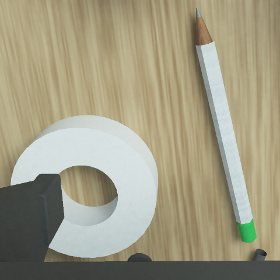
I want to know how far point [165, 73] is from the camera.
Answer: About 20.7cm.
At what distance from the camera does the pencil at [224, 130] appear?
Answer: About 20.6cm.
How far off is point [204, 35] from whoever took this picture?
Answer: About 19.3cm.
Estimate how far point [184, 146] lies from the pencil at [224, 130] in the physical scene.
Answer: About 2.3cm.
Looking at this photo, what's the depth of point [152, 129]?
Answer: About 21.8cm.
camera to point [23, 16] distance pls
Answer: About 20.4cm.
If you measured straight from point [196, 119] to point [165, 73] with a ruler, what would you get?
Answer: About 2.7cm.
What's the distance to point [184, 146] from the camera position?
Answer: About 21.9cm.
